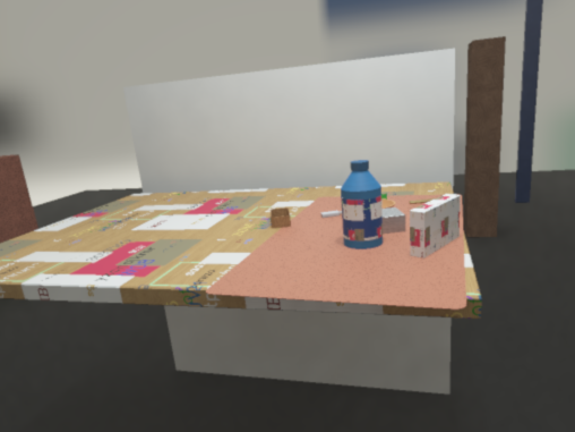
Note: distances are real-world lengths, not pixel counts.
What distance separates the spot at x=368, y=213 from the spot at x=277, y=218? About 0.24 m.
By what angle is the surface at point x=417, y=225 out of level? About 90°.
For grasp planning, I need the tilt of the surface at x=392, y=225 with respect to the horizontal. About 90°.
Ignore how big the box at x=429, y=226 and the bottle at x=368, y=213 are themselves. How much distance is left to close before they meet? About 0.07 m.
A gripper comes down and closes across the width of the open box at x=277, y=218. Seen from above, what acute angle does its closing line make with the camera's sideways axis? About 1°.
